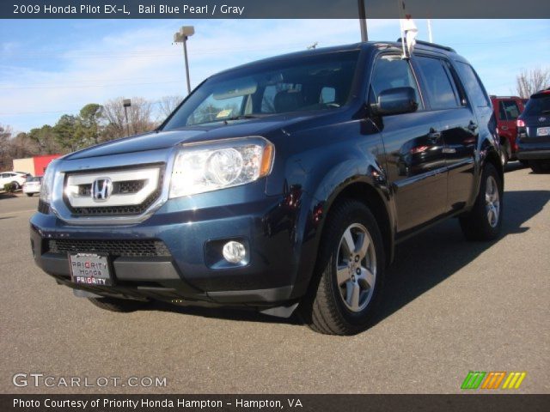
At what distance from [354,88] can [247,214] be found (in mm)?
1529

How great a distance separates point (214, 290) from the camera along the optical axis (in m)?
2.96

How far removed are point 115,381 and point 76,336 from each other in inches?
37.0

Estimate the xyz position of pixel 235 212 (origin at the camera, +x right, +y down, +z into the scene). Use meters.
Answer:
(-0.20, 0.03, 2.84)

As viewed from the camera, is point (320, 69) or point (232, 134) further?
point (320, 69)

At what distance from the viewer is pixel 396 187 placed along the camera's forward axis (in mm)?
3891

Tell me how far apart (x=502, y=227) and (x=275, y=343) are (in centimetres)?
421

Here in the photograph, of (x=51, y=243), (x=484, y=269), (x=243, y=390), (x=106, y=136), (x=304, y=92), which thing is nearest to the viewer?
(x=243, y=390)

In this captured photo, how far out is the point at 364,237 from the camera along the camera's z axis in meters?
3.58

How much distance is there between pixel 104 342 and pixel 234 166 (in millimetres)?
1606

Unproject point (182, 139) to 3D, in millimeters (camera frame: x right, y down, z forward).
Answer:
(-524, -378, 3188)

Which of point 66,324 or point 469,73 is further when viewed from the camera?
point 469,73

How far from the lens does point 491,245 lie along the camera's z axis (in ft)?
18.8

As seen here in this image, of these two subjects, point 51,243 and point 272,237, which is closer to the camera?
point 272,237

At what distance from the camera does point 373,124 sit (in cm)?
380

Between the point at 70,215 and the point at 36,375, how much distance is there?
0.92m

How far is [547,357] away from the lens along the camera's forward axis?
9.78 feet

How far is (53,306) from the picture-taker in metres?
4.61

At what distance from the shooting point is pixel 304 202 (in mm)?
2973

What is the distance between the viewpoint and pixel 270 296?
115 inches

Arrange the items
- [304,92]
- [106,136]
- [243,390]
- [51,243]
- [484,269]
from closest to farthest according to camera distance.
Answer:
1. [243,390]
2. [51,243]
3. [304,92]
4. [484,269]
5. [106,136]

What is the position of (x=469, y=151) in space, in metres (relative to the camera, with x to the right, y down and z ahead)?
(1.81, -0.51, 5.24)

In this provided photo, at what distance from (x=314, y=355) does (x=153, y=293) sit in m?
0.98
